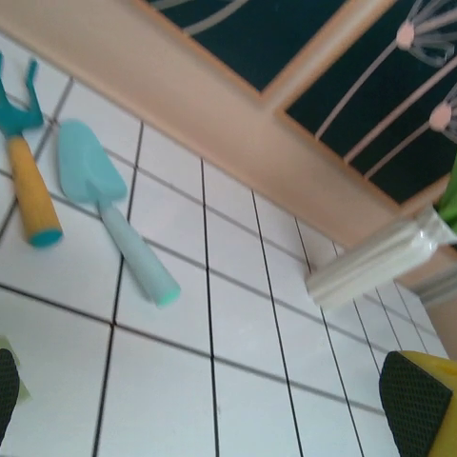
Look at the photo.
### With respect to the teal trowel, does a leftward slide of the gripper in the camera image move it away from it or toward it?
toward it

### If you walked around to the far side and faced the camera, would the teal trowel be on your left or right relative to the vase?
right

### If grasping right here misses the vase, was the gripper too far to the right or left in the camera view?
left

